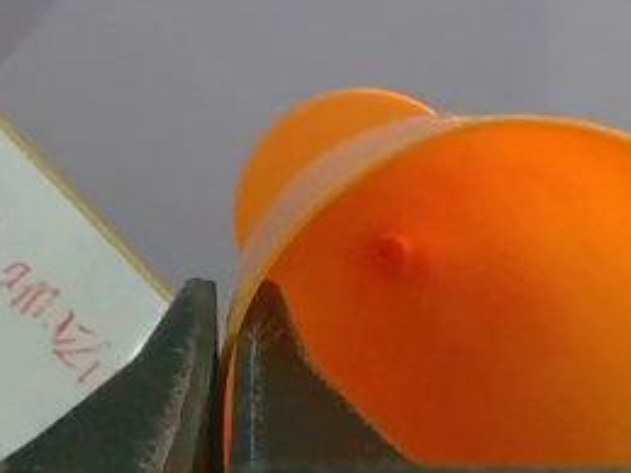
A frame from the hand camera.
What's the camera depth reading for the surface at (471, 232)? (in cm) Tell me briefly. Approximately 19 cm.
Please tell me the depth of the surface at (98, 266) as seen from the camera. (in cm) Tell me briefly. Around 80 cm.
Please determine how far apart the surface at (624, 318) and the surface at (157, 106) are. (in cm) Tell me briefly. Estimated: 83 cm.
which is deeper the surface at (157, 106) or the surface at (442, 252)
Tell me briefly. The surface at (157, 106), I'd say.
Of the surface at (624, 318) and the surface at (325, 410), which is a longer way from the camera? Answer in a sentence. The surface at (624, 318) is the farther one.
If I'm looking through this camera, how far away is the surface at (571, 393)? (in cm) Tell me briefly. Looks like 17 cm.
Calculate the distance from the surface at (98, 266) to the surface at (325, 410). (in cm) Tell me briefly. About 73 cm apart.
